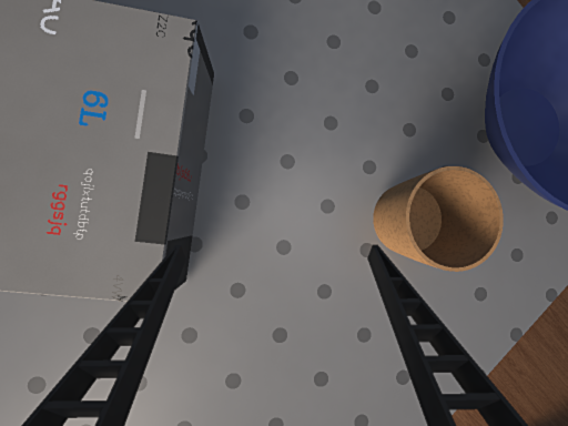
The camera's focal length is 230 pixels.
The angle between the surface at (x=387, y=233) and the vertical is 5°.
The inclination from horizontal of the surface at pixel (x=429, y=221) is 0°.
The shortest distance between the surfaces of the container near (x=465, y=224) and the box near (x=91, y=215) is 6 inches.
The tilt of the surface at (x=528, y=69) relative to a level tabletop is 43°.
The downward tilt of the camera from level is 84°.
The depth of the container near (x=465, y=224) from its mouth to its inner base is 2 inches.
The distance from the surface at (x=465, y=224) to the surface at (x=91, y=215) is 10 inches.
